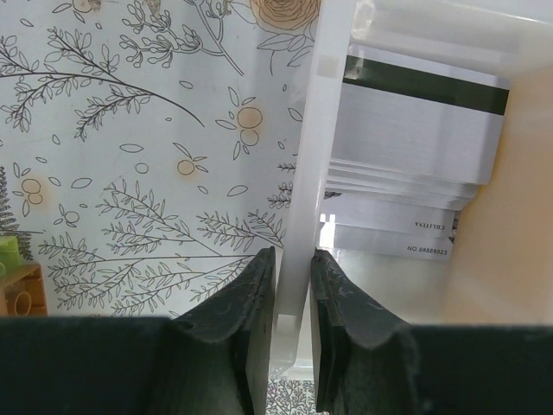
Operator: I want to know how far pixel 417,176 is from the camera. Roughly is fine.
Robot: approx. 7 in
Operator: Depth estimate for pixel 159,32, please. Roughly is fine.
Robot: approx. 7 in
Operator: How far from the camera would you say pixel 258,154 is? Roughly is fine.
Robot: approx. 8 in
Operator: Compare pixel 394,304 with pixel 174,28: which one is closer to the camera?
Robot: pixel 174,28
